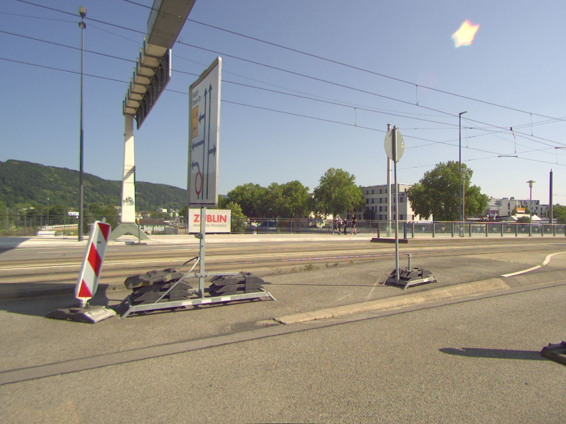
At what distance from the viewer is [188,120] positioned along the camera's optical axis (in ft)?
19.8

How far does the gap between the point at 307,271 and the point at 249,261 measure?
1846 mm

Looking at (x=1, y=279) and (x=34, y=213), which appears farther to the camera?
(x=34, y=213)

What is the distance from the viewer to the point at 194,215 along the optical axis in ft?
88.6

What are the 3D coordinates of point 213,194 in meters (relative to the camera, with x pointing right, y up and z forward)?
(-0.98, 0.23, 4.91)

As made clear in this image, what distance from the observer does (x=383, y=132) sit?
6712 mm

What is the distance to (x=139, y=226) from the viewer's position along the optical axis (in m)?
21.0

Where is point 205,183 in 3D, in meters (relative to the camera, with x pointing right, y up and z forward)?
(-1.16, 0.41, 5.21)

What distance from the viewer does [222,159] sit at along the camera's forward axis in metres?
4.93

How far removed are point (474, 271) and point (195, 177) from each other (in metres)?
6.59

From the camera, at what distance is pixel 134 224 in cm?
2078

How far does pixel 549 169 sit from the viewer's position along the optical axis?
6024 cm

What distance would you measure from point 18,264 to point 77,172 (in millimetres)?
13063

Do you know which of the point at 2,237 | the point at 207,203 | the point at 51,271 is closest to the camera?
the point at 207,203

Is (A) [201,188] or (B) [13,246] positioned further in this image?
(B) [13,246]

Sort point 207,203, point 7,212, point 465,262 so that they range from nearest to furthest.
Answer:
point 207,203 → point 465,262 → point 7,212

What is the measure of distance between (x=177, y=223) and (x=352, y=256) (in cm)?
1895

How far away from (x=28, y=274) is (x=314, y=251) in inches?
303

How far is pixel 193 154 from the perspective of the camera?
5.75m

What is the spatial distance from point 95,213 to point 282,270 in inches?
798

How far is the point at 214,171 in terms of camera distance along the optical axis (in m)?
4.93

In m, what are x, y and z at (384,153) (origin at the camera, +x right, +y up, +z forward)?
(1.98, 1.10, 6.77)

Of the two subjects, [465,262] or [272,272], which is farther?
[465,262]
